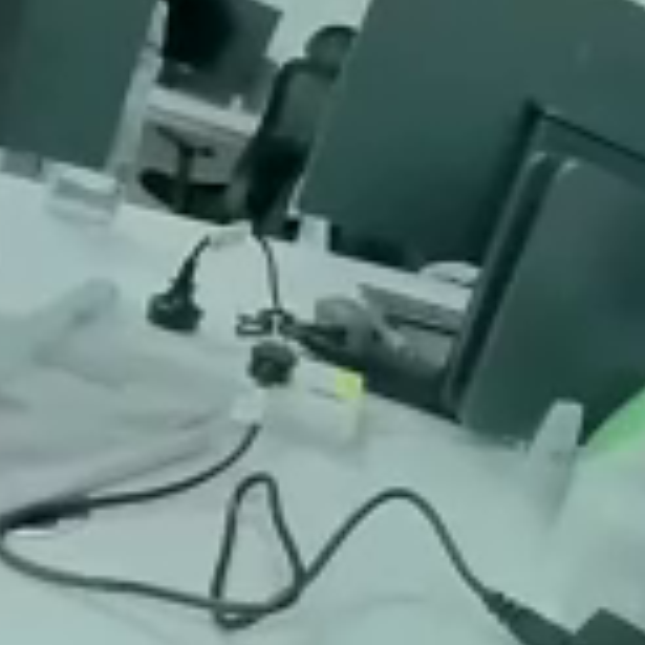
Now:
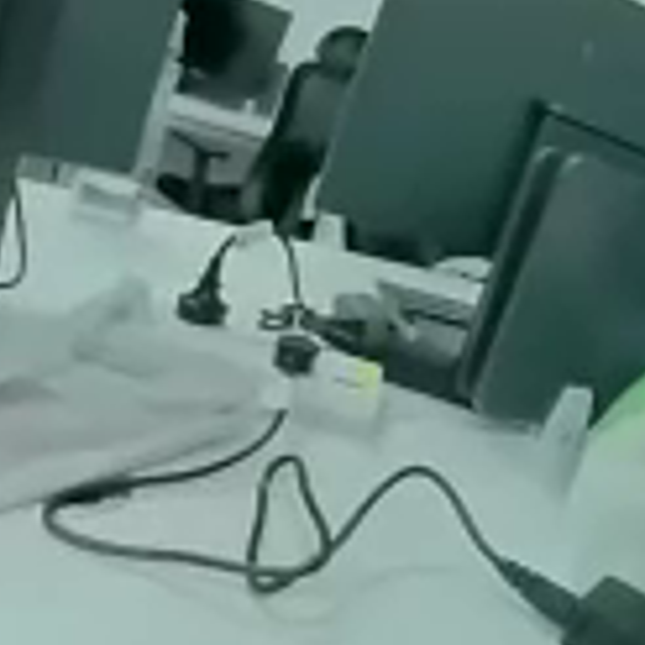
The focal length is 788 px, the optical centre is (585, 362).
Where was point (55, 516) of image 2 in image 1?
[5, 540]
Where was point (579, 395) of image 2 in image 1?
[570, 411]
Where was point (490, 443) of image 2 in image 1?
[476, 460]
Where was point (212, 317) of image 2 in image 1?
[185, 321]
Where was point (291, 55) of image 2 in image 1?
[279, 51]
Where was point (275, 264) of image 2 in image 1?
[253, 267]
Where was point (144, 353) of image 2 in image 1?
[110, 360]
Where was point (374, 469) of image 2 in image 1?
[353, 490]
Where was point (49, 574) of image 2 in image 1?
out of view
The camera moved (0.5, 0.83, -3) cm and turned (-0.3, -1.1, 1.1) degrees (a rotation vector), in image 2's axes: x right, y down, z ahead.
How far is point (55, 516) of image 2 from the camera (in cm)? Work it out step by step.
Match in image 1: (5, 540)
Lens distortion: too large to triangulate
Estimated depth ≈ 34.6 cm
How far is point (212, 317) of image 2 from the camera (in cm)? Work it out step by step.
Match in image 1: (185, 321)
Lens distortion: too large to triangulate
Estimated depth ≈ 59.5 cm
